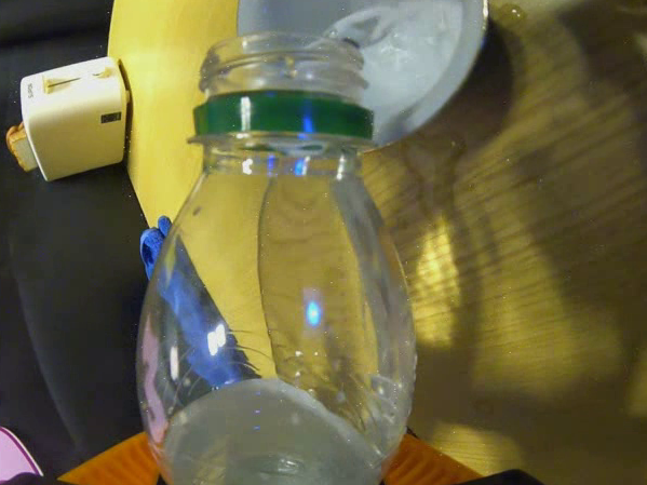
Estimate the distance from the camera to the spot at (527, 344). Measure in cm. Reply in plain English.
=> About 12.2 centimetres from the camera.
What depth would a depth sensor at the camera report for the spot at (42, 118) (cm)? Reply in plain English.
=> 31.5 centimetres.
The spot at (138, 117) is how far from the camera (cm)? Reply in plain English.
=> Around 39.1 centimetres.
